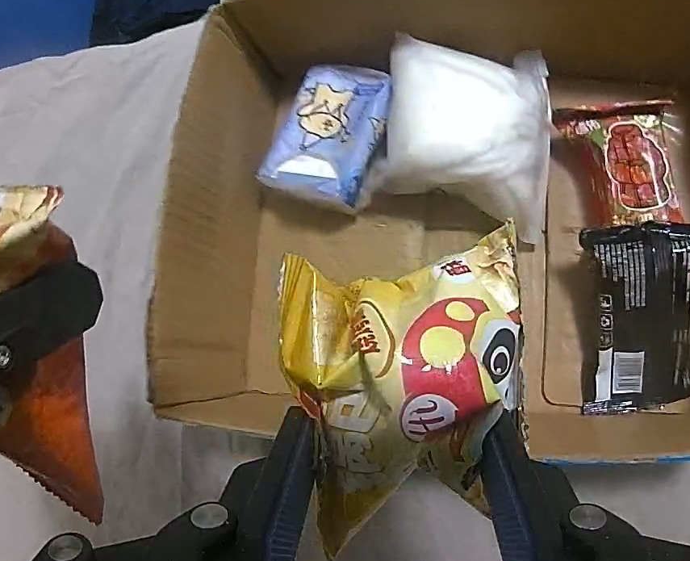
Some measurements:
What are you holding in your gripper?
a yellow snack bag
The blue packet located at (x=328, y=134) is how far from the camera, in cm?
32
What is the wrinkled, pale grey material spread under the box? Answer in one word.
cloth
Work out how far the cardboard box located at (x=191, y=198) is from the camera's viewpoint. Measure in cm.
28
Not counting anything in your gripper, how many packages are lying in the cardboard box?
four packages
